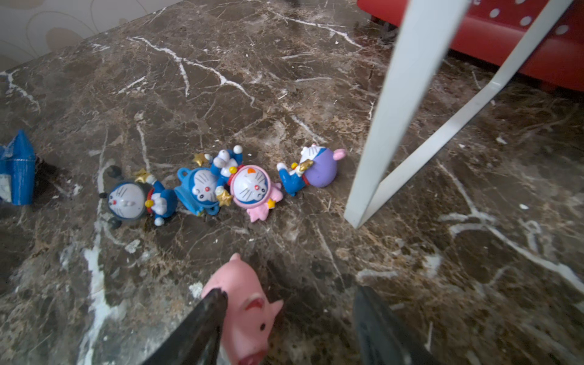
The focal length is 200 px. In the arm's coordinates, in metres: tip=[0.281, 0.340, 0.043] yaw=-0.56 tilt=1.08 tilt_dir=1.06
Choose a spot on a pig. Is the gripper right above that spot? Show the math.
Pig: pixel (248, 323)
Spot straight below the gripper: (296, 305)
Gap right in the picture ≈ -0.021 m
Gap up in the picture ≈ -0.010 m
Picture right, in the arm's axes = (cos(yaw), sin(yaw)) = (cos(-0.56), sin(-0.56)) = (0.847, -0.531)
Picture up, in the arm's axes = (-sin(yaw), cos(yaw)) = (0.531, 0.847)
Move = gap right × picture right + gap up × picture up = -0.021 × (0.847, -0.531) + (-0.010) × (0.531, 0.847) = (-0.023, 0.003) m
New position = tip + move = (0.281, 0.340) + (-0.023, 0.003) = (0.258, 0.343) m
Length of the move = √((-0.023)² + 0.003²) = 0.023 m
Lined up (within 0.02 m)? 0.023 ≥ 0.02, so no
